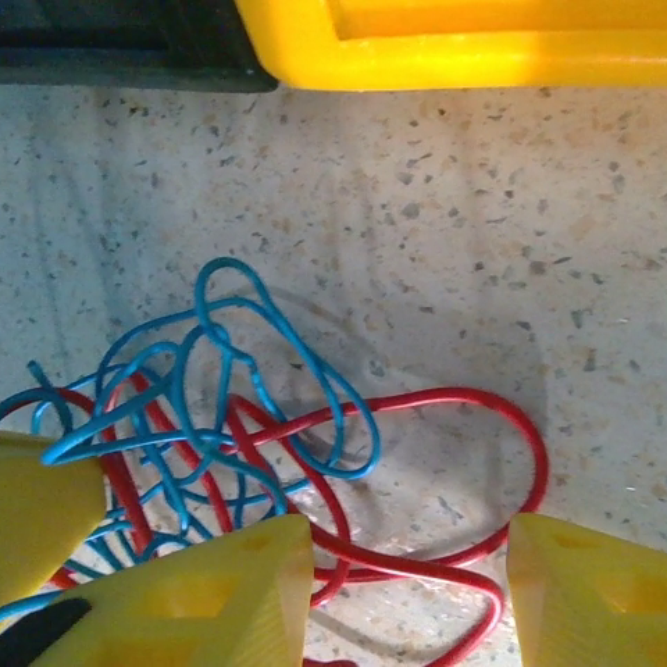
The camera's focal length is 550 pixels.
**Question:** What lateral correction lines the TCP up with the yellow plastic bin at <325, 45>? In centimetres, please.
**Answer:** Taken left-right from the claw, the yellow plastic bin at <325, 45> is located 1.3 cm left.

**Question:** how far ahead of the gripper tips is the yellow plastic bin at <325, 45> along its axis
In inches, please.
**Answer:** Moving straight along its axis, the tool tip reaches the level of the yellow plastic bin at <325, 45> after 0.9 in.

